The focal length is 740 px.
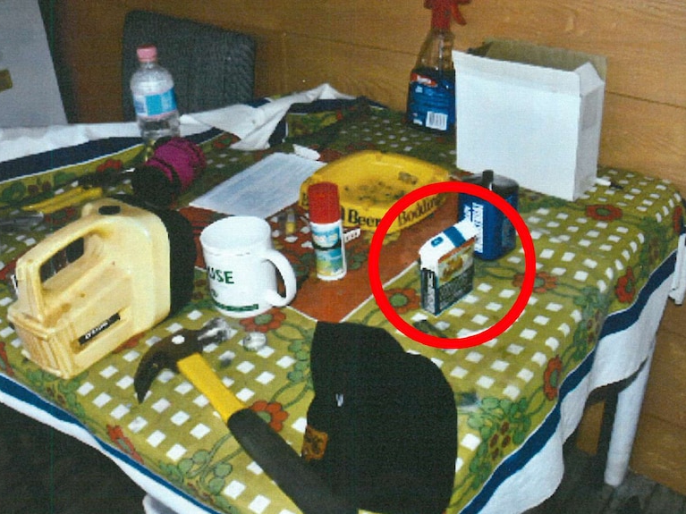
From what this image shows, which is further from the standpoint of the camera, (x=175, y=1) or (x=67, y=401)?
(x=175, y=1)

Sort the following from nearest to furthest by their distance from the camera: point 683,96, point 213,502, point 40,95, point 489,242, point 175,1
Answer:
point 213,502 → point 489,242 → point 683,96 → point 175,1 → point 40,95

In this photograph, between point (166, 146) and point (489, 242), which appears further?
point (166, 146)

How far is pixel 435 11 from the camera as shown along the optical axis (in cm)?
135

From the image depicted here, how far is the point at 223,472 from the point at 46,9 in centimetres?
201

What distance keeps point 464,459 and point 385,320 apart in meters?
0.23

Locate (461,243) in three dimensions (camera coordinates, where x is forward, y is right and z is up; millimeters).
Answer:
(903, 144, 16)

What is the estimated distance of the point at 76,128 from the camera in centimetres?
133

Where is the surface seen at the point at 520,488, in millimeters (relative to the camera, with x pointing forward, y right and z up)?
(833, 198, -259)

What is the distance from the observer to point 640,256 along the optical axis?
1.06 meters

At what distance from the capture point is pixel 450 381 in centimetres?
80

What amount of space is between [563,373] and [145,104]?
82 centimetres

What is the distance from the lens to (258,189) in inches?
49.3

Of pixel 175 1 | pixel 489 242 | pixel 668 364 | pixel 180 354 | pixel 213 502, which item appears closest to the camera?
pixel 213 502

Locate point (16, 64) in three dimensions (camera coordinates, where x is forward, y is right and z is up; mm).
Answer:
(2207, -979, 577)

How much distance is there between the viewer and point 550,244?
104 centimetres

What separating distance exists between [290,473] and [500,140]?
712 mm

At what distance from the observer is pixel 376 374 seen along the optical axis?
77 centimetres

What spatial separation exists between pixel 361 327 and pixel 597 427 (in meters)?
1.03

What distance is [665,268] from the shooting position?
3.86 feet

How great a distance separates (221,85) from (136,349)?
993mm

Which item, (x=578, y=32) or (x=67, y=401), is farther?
(x=578, y=32)

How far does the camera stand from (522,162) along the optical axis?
1.18m
